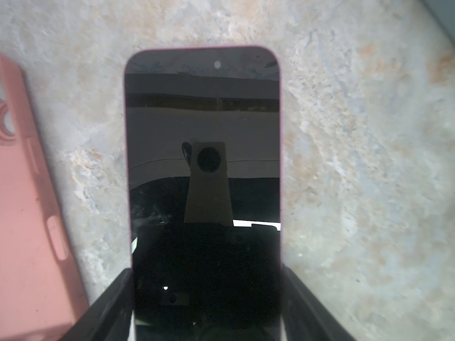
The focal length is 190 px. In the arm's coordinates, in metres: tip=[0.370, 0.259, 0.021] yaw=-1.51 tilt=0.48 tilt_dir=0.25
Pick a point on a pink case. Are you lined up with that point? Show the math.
Pink case: pixel (17, 296)
Where the gripper would land: (204, 280)
Offset right in the picture ≈ -0.109 m
Offset up in the picture ≈ -0.017 m
Picture right, in the arm's axes = (cos(yaw), sin(yaw)) = (cos(-1.51), sin(-1.51)) = (0.061, -0.998)
Picture up, in the arm's axes = (-sin(yaw), cos(yaw)) = (0.998, 0.061)
Move = offset right × picture right + offset up × picture up = -0.109 × (0.061, -0.998) + (-0.017) × (0.998, 0.061) = (-0.024, 0.108) m
Target = tip + move = (0.370, 0.259) + (-0.024, 0.108) = (0.346, 0.367) m
Distance to move = √((-0.024)² + 0.108²) = 0.111 m
Lined up (within 0.02 m)? 0.111 ≥ 0.02, so no
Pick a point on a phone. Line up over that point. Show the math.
Phone: pixel (202, 96)
Where the gripper would land: (204, 280)
Offset right in the picture ≈ 0.000 m
Offset up in the picture ≈ 0.082 m
Picture right, in the arm's axes = (cos(yaw), sin(yaw)) = (cos(-1.51), sin(-1.51)) = (0.061, -0.998)
Picture up, in the arm's axes = (-sin(yaw), cos(yaw)) = (0.998, 0.061)
Move = offset right × picture right + offset up × picture up = 0.000 × (0.061, -0.998) + 0.082 × (0.998, 0.061) = (0.082, 0.005) m
Target = tip + move = (0.370, 0.259) + (0.082, 0.005) = (0.452, 0.264) m
Distance to move = √(0.082² + 0.005²) = 0.082 m
Already lined up (within 0.02 m)? 0.082 ≥ 0.02, so no
